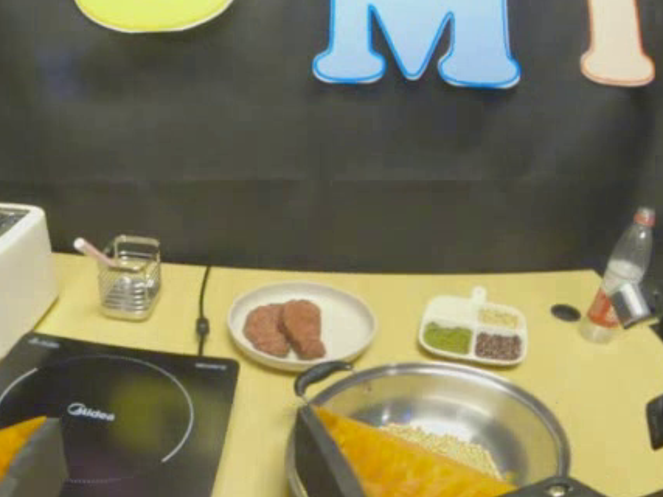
Prompt: Would you say the point at (x=242, y=454) is behind the point at (x=443, y=354), depth-wise, from the camera's view? Return a boolean.
Response: false

Prompt: Find the distance between the point at (x=418, y=331) and the camera.
Response: approx. 76.2cm

Prompt: Checking: how far is the point at (x=216, y=474) from my camera right now?
Response: approx. 42.1cm

Prompt: what is distance of the point at (x=587, y=62) to the camera
Response: approx. 78.5cm

Prompt: How far away from the viewer does the point at (x=461, y=421) sit?
Response: approx. 53.5cm

Prompt: Tell me how far into the scene the point at (x=461, y=345) sits, measured from the camera.
Response: approx. 71.2cm

Prompt: Between the point at (x=242, y=454) and the point at (x=216, y=474), what's the distance?
Response: approx. 8.0cm

